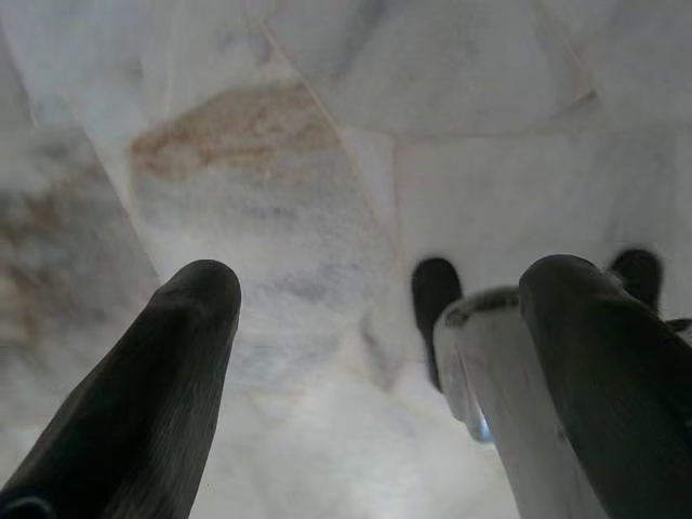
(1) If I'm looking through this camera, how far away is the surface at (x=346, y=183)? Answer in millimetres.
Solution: 601 millimetres
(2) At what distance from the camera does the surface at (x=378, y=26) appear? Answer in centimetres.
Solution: 58.3 centimetres
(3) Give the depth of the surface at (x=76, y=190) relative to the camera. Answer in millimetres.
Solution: 609 millimetres
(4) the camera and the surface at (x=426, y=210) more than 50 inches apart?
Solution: No
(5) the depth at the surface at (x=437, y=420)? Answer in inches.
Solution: 24.9 inches
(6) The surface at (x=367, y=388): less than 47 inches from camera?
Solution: Yes
